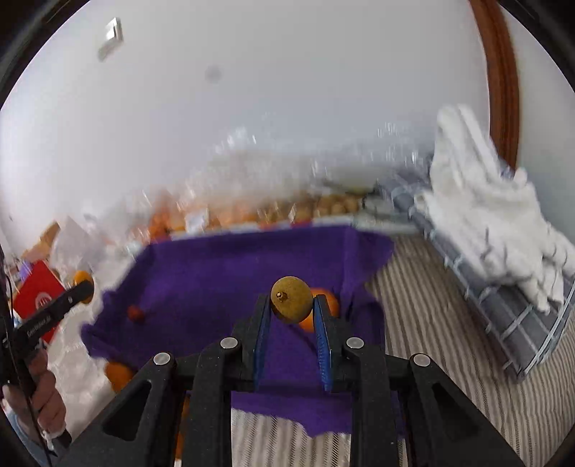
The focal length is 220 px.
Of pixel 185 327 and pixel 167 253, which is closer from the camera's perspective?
pixel 185 327

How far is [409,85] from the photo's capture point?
0.28 m

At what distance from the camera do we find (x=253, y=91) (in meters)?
0.32

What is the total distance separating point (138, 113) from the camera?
33.4 centimetres

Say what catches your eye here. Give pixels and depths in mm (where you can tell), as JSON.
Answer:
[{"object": "round brownish-yellow fruit", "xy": [292, 299], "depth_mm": 108}, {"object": "white cloth", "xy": [496, 223]}, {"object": "grey checked cloth", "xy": [521, 323]}, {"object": "small orange", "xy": [333, 306]}, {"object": "tiny red fruit", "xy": [136, 313], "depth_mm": 225}]

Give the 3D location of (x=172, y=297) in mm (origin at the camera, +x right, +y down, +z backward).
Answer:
(-159, 72, -259)

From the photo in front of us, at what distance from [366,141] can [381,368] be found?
0.867 feet

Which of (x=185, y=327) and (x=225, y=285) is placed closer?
(x=185, y=327)

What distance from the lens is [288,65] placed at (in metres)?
0.28

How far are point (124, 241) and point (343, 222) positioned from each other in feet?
1.40

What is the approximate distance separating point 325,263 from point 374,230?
0.241ft

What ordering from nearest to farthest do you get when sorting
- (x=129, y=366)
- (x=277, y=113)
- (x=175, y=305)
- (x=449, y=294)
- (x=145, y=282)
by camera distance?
(x=129, y=366)
(x=449, y=294)
(x=175, y=305)
(x=145, y=282)
(x=277, y=113)

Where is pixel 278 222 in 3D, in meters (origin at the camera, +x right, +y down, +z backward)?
(-0.019, -0.031, -0.331)

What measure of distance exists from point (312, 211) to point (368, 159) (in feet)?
0.38

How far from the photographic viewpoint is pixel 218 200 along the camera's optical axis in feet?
1.21

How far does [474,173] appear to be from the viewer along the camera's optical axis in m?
0.16

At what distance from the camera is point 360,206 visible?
0.32 metres

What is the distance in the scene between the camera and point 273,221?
33.7 centimetres
